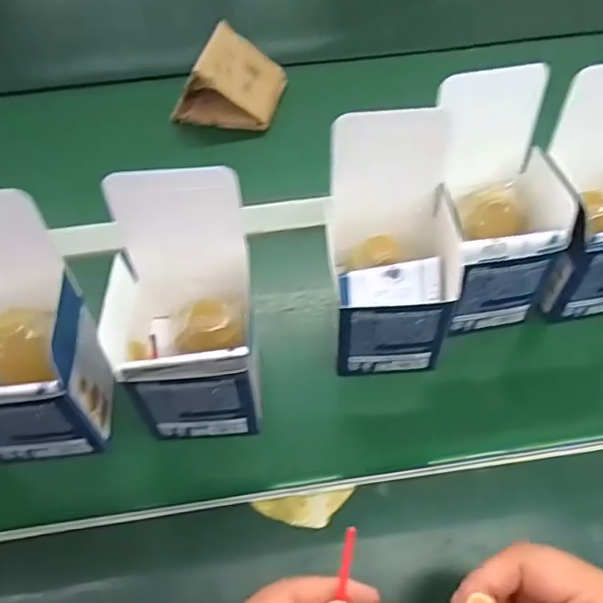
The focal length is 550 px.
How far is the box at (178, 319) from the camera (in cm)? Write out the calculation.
Edge pixels: (164, 168), (185, 438)
True span ≈ 18.2 cm
Span in pixels = √((185 - 164)² + (438 - 168)²) = 271 px
Distance from the camera = focal length × true span / span in pixels = 550 × 18.2 / 271 = 36.9 cm
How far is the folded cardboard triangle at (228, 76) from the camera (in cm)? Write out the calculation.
Edge pixels: (225, 20), (179, 122)
True span ≈ 13.0 cm
Span in pixels = √((225 - 179)² + (122 - 20)²) = 112 px
Distance from the camera = focal length × true span / span in pixels = 550 × 13.0 / 112 = 63.8 cm
